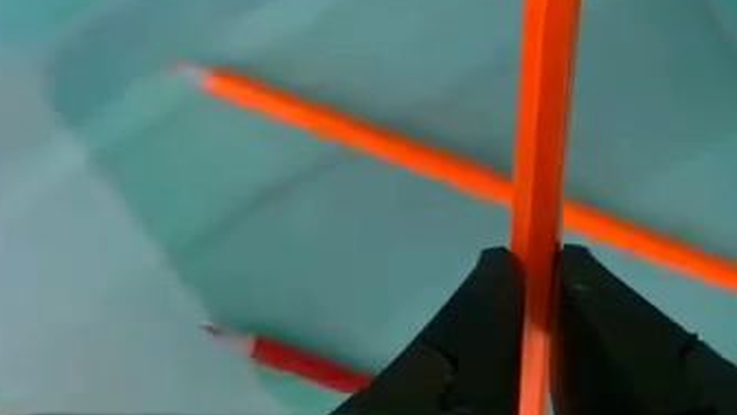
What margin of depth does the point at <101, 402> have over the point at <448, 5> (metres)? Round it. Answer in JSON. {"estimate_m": 0.05}
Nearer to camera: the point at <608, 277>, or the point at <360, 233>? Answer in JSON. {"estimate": "point at <608, 277>"}
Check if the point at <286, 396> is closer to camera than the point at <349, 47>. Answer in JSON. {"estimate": false}
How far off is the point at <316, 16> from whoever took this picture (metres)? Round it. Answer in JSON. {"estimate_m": 0.19}
